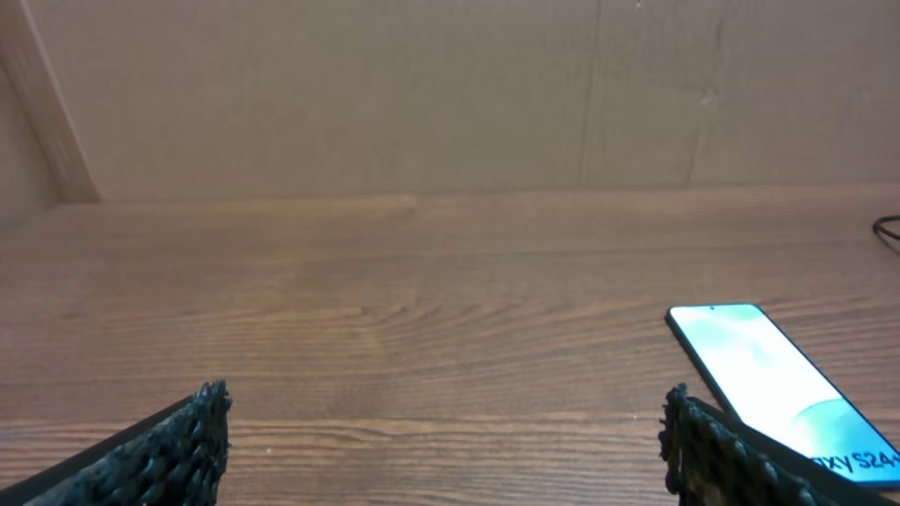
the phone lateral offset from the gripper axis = 0.21 m right
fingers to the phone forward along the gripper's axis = 0.16 m
